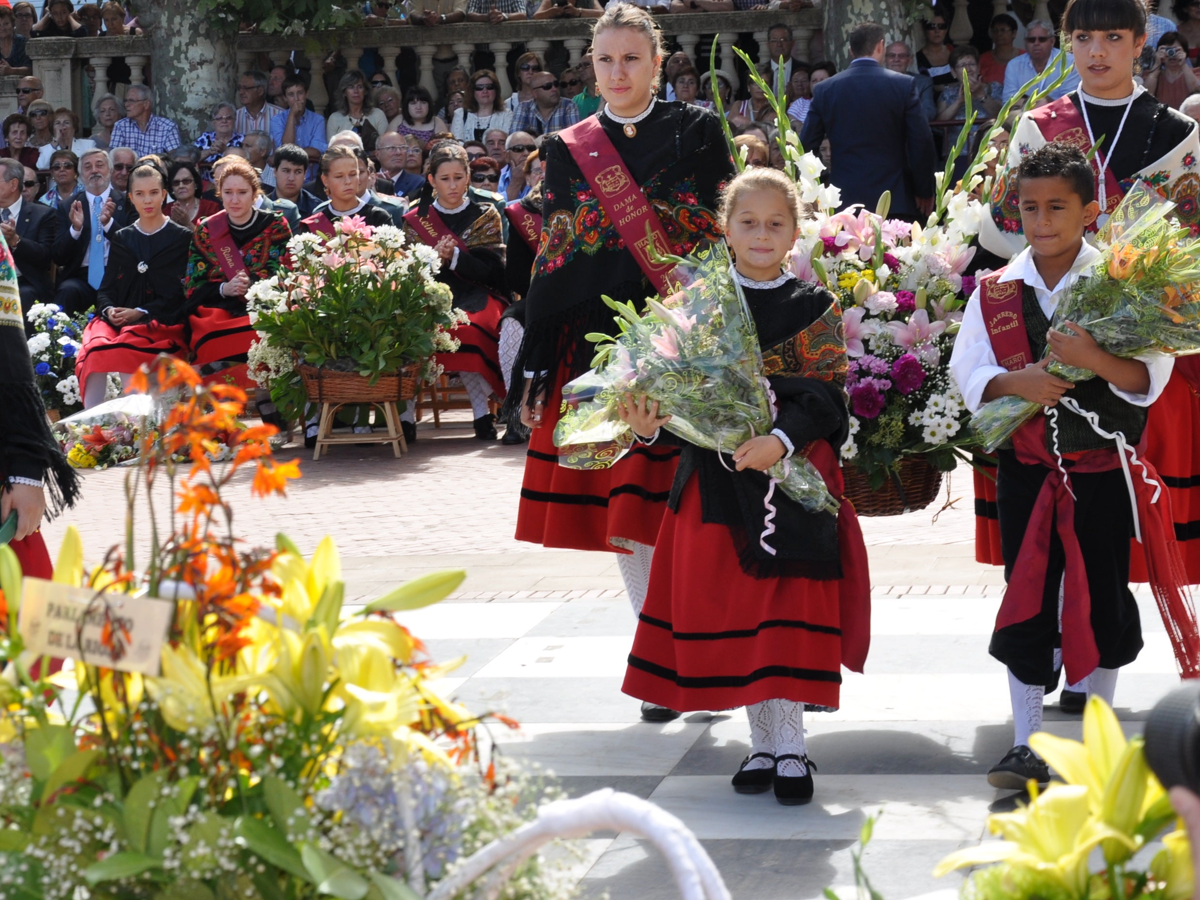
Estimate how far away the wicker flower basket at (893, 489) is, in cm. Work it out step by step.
Opposite edges: (843, 493), (941, 480)
Actual size ≈ 25.8 cm
Apparent size = √((941 − 843)² + (493 − 480)²) = 99 px
Focal length ≈ 2220 px
Depth = focal length × actual size / apparent size = 2220 × 25.8 / 99 = 578.5 cm
